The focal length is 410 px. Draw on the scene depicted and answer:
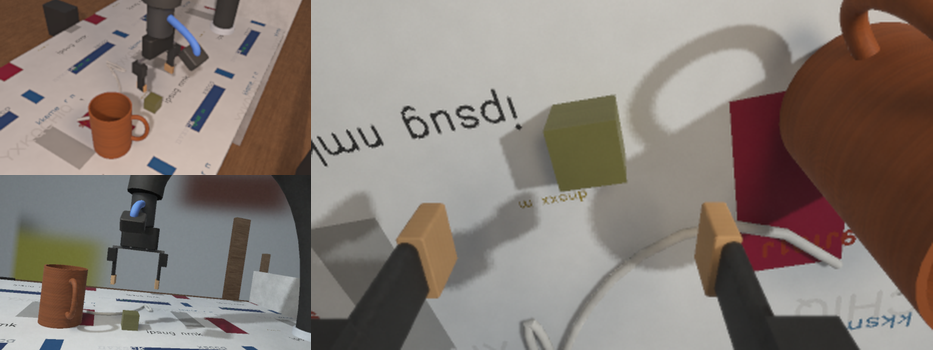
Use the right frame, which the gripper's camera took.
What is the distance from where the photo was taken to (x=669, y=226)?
256mm

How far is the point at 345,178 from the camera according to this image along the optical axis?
0.23 metres

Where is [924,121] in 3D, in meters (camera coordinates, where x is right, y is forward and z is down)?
(0.095, 0.131, -0.017)

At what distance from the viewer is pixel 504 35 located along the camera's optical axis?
194 millimetres

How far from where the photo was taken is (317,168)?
0.751 feet

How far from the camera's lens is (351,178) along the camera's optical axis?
0.765 feet

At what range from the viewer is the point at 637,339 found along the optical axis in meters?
0.31

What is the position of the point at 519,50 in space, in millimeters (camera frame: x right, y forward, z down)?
(-51, 198, -61)

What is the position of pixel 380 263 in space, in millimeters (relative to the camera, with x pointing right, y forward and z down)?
(-161, 266, 59)

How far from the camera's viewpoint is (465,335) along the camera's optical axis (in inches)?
12.03

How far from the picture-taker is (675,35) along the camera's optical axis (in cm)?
19.6

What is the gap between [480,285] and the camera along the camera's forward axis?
279 millimetres
